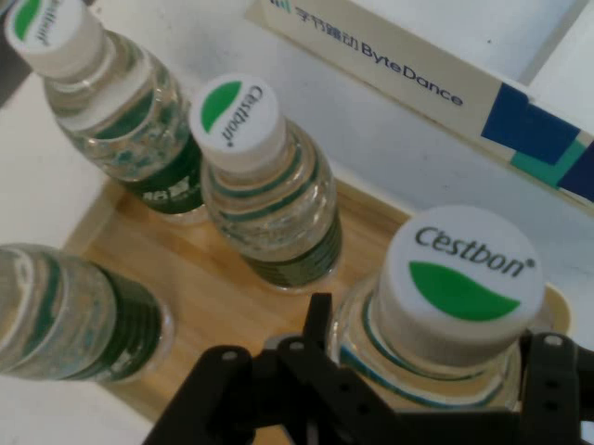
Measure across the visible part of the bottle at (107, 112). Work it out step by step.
Actual size ≈ 5.8 cm
Edges: (78, 150), (152, 56)
Apparent size = √((152 - 78)² + (150 - 56)²) = 120 px
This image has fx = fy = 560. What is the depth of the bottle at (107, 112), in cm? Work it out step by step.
Distance = focal length × actual size / apparent size = 560 × 5.8 / 120 = 27.1 cm
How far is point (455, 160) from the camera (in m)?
0.372
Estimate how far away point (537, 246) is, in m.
0.348
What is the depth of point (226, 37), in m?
0.428
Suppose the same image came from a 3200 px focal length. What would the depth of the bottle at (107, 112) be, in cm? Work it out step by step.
Distance = focal length × actual size / apparent size = 3200 × 5.8 / 120 = 154.7 cm
